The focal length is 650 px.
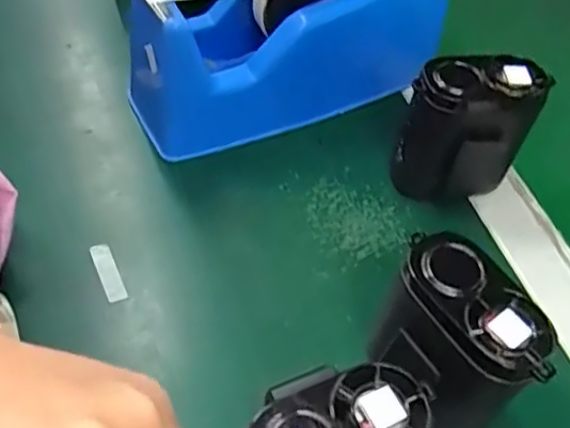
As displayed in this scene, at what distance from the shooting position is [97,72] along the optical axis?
447 mm

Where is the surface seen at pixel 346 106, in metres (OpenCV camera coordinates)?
(0.041, -0.072, 0.436)

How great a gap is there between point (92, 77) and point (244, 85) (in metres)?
0.128

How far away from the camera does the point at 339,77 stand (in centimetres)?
41.7

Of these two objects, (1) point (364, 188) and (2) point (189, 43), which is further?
(1) point (364, 188)

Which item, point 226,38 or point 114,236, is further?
point 226,38

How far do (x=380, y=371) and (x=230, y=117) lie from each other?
203 mm

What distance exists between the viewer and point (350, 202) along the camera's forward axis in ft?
1.294

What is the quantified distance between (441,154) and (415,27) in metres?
0.099

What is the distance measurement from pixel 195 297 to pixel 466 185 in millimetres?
171

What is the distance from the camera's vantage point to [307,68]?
1.307ft

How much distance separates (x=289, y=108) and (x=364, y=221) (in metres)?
0.088

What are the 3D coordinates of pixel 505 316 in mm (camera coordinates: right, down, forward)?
(86, 40, 257)

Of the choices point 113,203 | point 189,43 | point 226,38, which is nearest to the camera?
point 189,43

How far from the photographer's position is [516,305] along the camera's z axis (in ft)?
0.856

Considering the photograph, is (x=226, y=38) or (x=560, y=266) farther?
(x=226, y=38)

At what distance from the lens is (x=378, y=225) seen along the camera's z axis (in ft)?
1.256

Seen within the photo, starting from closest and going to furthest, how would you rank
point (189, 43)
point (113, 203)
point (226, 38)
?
point (189, 43) → point (113, 203) → point (226, 38)

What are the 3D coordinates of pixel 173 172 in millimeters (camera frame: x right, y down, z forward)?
(-69, -26, 398)

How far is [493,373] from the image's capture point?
9.94 inches

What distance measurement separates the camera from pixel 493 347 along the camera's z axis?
25.3 cm

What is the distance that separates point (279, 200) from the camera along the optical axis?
0.388 metres

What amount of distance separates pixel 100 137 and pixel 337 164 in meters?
0.150
